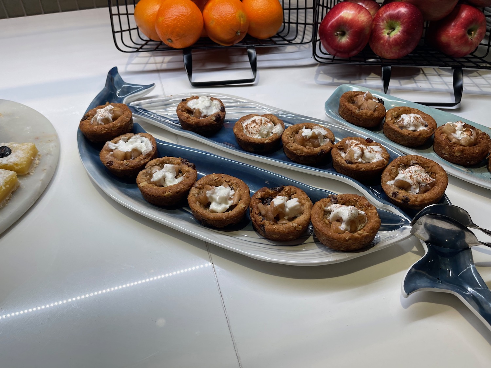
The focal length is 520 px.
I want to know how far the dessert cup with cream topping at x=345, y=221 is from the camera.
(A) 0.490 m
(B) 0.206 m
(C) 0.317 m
A
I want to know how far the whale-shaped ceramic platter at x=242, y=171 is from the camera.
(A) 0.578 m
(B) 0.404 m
A
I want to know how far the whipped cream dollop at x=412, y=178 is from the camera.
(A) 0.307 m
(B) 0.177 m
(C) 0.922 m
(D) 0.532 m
D
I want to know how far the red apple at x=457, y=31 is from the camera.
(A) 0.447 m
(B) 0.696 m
B
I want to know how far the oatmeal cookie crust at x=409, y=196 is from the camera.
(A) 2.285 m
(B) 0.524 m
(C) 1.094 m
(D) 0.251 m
B
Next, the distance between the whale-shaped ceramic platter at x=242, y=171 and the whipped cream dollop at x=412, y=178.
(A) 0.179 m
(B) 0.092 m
A
